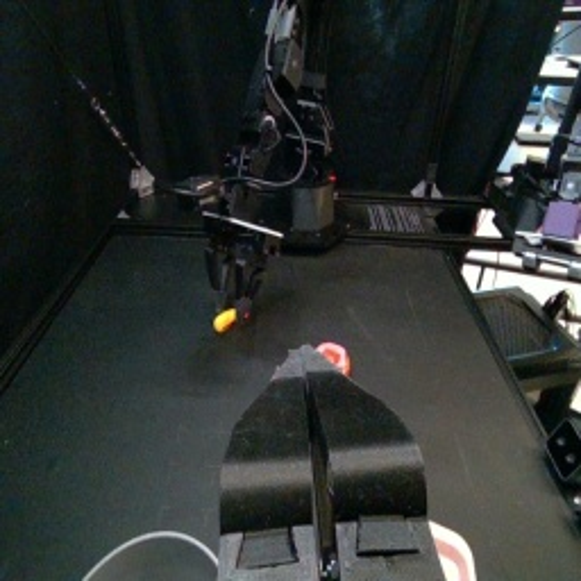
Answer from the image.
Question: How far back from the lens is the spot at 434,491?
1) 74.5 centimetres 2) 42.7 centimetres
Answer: 2)

